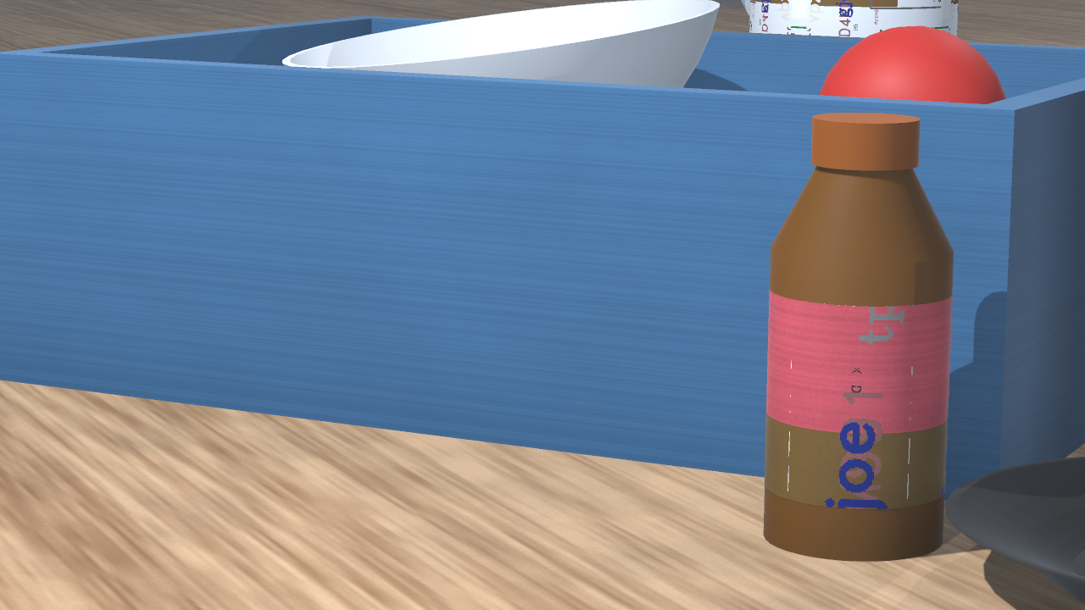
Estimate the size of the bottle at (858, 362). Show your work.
Actual size ≈ 12.4 cm
Opposite edges: (853, 560), (865, 113)
Size in the image = √((865 - 853)² + (560 - 113)²) = 447 px
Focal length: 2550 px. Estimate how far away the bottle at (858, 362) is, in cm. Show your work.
Distance = focal length × actual size / size in the image = 2550 × 12.4 / 447 = 70.7 cm
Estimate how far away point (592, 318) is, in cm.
82.3
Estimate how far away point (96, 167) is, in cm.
90.4
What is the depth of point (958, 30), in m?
2.867
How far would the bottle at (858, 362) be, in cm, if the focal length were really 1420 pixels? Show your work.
Distance = focal length × actual size / size in the image = 1420 × 12.4 / 447 = 39.4 cm
